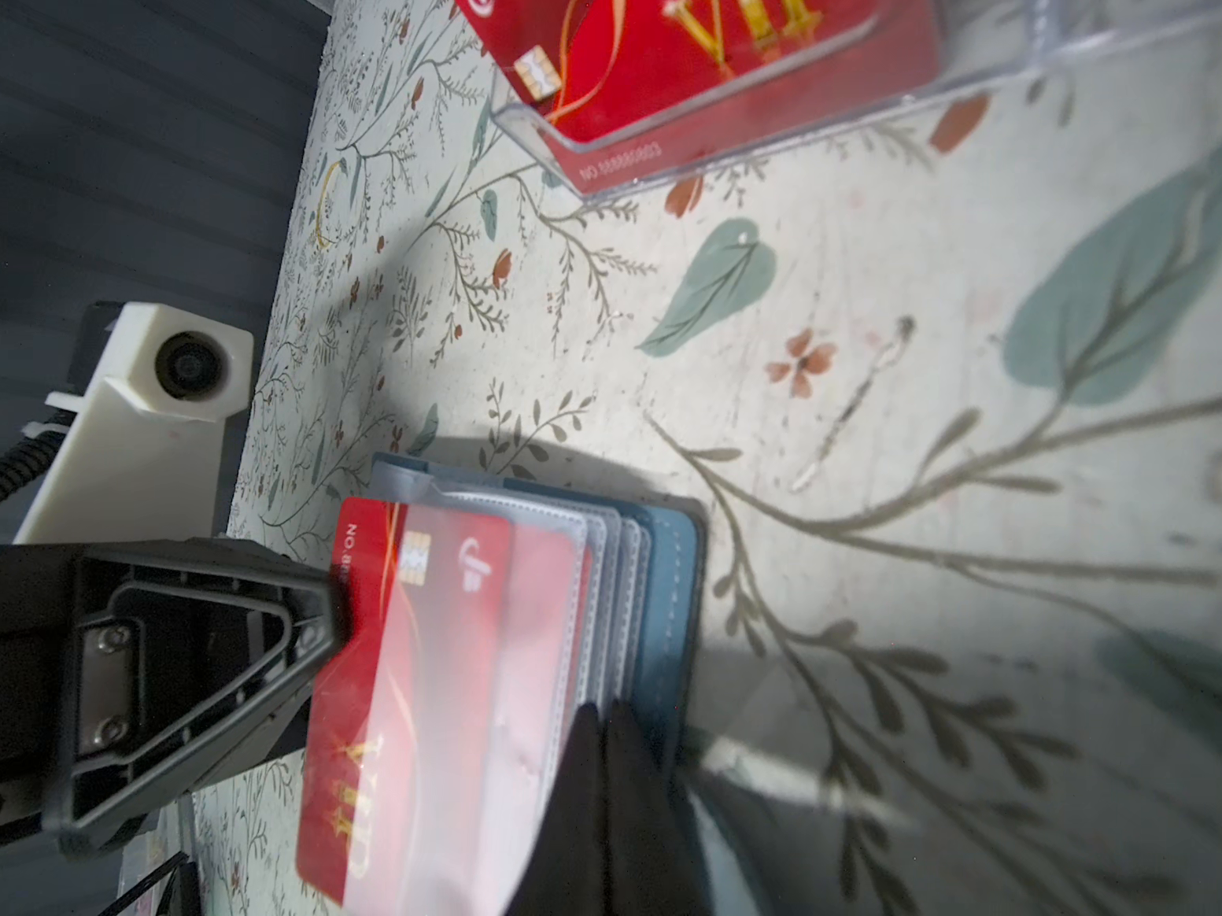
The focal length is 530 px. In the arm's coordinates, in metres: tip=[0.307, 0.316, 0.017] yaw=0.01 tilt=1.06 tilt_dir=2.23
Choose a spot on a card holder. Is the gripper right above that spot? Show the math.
Card holder: at (671, 594)
Spot straight below the gripper: (641, 727)
Gap right in the image ≈ 0.013 m
Gap up in the image ≈ 0.022 m
Image right, in the arm's axes = (cos(yaw), sin(yaw)) = (cos(0.01), sin(0.01)) = (1.000, 0.010)
Image up, in the arm's axes = (-sin(yaw), cos(yaw)) = (-0.010, 1.000)
Move = gap right × image right + gap up × image up = 0.013 × (1.000, 0.010) + 0.022 × (-0.010, 1.000) = (0.013, 0.022) m
New position = tip + move = (0.307, 0.316) + (0.013, 0.022) = (0.320, 0.338) m
Distance to move = √(0.013² + 0.022²) = 0.026 m
Lined up (within 0.02 m)? 0.026 ≥ 0.02, so no
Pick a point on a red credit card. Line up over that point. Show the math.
Red credit card: at (388, 666)
Spot straight below the gripper: (641, 727)
Gap right in the image ≈ -0.053 m
Gap up in the image ≈ 0.008 m
Image right, in the arm's axes = (cos(yaw), sin(yaw)) = (cos(0.01), sin(0.01)) = (1.000, 0.010)
Image up, in the arm's axes = (-sin(yaw), cos(yaw)) = (-0.010, 1.000)
Move = gap right × image right + gap up × image up = -0.053 × (1.000, 0.010) + 0.008 × (-0.010, 1.000) = (-0.053, 0.007) m
New position = tip + move = (0.307, 0.316) + (-0.053, 0.007) = (0.254, 0.323) m
Distance to move = √((-0.053)² + 0.007²) = 0.053 m
Already lined up (within 0.02 m)? 0.053 ≥ 0.02, so no
